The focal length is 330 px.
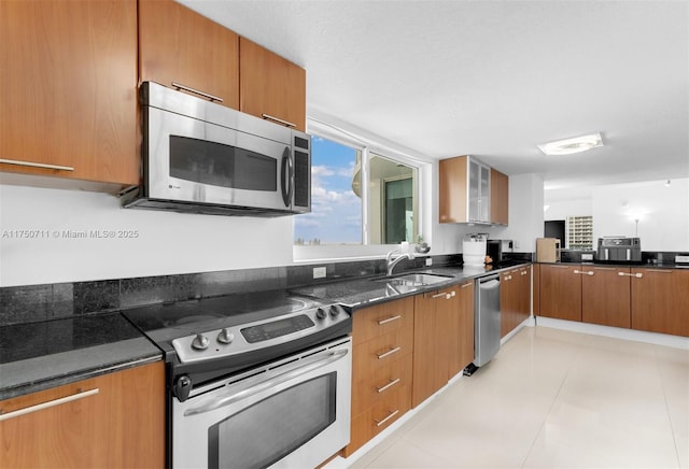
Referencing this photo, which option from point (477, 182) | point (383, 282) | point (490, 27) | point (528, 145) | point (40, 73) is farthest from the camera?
point (477, 182)

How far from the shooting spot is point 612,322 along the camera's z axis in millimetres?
4027

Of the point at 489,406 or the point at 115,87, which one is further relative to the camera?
the point at 489,406

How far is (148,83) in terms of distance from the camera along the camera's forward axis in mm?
1224

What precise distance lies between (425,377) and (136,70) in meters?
2.31

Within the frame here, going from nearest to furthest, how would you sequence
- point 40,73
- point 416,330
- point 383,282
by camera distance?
1. point 40,73
2. point 416,330
3. point 383,282

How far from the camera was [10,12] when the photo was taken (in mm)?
972

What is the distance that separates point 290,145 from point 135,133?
2.22 ft

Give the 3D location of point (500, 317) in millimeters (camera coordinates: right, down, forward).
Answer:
(1580, 847, 3342)

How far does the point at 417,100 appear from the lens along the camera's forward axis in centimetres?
223

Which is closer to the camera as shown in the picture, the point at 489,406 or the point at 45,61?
the point at 45,61

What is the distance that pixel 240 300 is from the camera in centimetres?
171

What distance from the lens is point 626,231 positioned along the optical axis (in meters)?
7.14

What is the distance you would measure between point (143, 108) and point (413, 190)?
300cm

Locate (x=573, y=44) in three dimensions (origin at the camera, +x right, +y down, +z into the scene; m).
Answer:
(1.08, -0.90, 1.55)

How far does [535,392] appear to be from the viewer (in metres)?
2.57

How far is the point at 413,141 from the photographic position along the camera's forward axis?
316 centimetres

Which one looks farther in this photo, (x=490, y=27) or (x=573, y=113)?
(x=573, y=113)

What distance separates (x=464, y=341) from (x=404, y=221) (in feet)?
4.81

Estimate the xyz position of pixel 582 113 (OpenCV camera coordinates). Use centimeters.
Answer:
(173, -88, 238)

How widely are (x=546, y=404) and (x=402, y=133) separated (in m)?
2.40

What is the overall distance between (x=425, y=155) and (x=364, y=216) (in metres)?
1.21

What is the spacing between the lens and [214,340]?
1.12m
